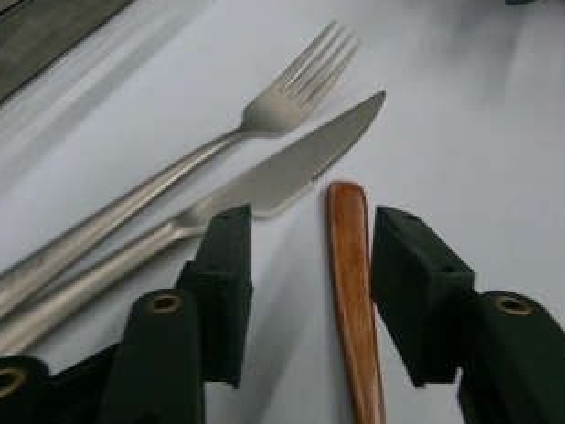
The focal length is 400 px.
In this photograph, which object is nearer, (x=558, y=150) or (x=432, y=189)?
(x=432, y=189)

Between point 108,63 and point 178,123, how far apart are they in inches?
1.84

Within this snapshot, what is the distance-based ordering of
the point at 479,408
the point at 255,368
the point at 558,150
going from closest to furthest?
1. the point at 479,408
2. the point at 255,368
3. the point at 558,150

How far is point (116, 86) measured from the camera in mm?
174

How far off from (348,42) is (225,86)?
3.08 inches

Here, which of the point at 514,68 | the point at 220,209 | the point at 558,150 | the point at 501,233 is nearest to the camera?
the point at 220,209

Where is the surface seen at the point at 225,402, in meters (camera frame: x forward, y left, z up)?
(0.122, 0.018, -0.059)

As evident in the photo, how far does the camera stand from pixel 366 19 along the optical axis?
23.1 cm

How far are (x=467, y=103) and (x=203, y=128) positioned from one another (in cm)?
13.9

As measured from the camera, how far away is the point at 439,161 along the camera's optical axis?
0.19 meters

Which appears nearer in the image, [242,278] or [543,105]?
[242,278]

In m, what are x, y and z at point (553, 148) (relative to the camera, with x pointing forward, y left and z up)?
(0.205, -0.139, 0.032)

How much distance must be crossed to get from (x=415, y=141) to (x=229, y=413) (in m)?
0.14

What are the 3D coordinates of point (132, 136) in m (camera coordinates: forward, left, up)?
(0.163, 0.062, 0.031)

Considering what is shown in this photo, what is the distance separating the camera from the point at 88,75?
0.571 ft

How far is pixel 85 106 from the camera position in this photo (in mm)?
166

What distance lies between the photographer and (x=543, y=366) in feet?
0.18

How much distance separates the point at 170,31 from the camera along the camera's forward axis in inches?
7.76

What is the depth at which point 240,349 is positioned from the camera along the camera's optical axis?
0.08 meters

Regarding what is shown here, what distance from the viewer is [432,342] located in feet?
0.25

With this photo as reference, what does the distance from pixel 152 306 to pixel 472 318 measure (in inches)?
2.25

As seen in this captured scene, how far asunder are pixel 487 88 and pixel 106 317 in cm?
21.8

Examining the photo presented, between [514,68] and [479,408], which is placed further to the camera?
[514,68]
